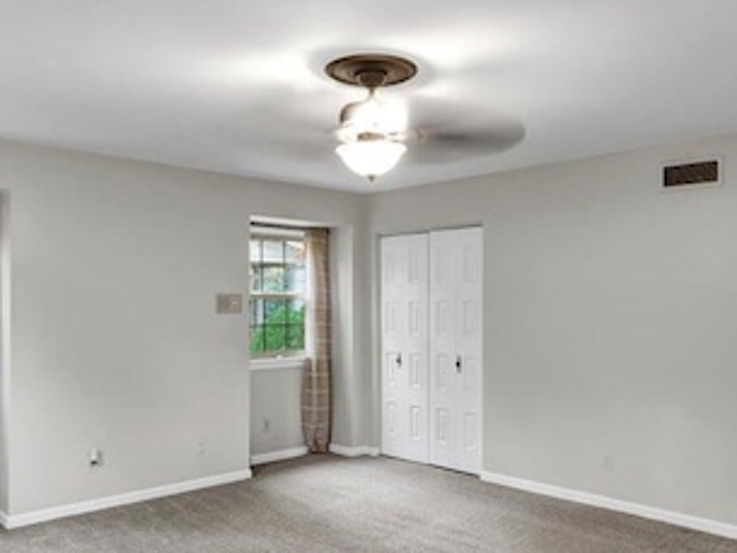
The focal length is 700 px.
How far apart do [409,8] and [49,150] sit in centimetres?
326

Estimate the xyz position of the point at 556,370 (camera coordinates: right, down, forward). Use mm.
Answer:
(1427, 719, 5325)

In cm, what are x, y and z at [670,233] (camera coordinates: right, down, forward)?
(202, -29, 474)

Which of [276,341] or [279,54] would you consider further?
[276,341]

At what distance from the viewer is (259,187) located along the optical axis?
6039 millimetres

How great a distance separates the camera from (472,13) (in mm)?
2618

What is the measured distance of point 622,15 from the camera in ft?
8.69

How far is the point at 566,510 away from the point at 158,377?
124 inches

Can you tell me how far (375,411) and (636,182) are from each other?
324 centimetres

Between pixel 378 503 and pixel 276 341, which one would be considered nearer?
pixel 378 503

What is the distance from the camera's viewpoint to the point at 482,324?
591 centimetres

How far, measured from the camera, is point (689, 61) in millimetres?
3149

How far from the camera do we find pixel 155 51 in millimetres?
3008

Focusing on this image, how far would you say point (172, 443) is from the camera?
5.41 meters

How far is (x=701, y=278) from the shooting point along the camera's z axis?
4.59 metres

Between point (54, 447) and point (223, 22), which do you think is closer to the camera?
point (223, 22)

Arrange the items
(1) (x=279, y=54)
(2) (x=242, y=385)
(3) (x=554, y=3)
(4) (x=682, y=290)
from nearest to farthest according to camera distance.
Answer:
(3) (x=554, y=3)
(1) (x=279, y=54)
(4) (x=682, y=290)
(2) (x=242, y=385)

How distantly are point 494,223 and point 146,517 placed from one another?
11.3 ft

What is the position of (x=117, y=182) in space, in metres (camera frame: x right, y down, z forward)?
(-1.84, -0.68, 5.17)

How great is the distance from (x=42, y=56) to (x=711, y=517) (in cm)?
462

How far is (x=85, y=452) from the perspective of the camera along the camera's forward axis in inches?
194

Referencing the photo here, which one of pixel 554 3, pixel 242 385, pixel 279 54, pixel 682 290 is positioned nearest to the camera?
pixel 554 3

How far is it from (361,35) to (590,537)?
335cm
